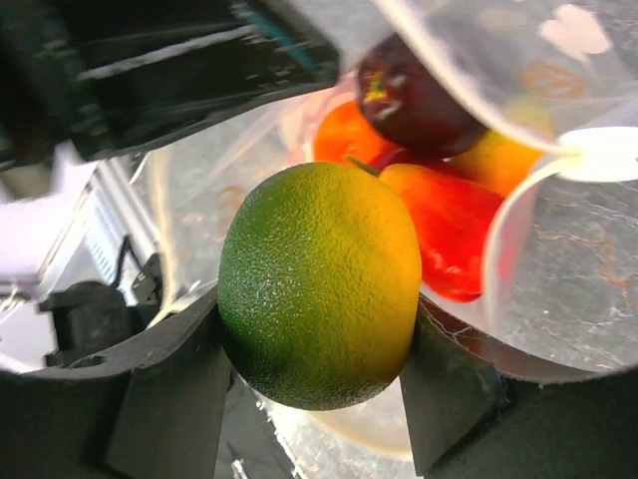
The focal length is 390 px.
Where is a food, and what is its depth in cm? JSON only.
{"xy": [320, 266], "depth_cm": 9.6}
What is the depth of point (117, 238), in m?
0.546
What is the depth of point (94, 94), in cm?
9.4
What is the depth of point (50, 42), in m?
0.081
